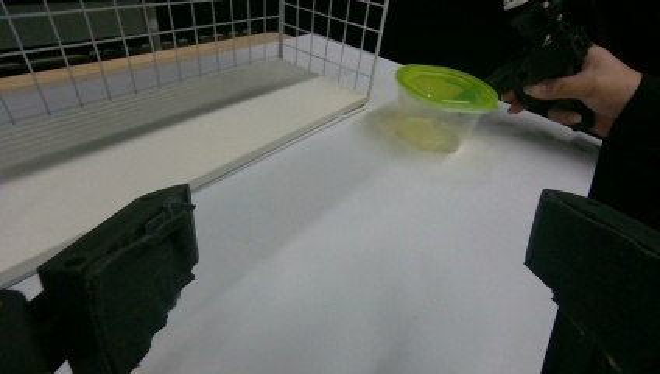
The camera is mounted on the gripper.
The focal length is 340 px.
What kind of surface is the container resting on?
It is resting on a smooth white tabletop.

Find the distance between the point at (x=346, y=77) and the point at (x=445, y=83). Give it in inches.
roughly 6.3 in

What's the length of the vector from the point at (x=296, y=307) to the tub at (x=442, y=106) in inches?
roughly 9.1 in

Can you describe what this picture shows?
A clear plastic container with a green lid sits on a white table beside a white wire rack, while a person's hand holds a black device next to it and two dark gripper jaws show in the foreground.

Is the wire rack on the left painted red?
No, the wire rack is white.

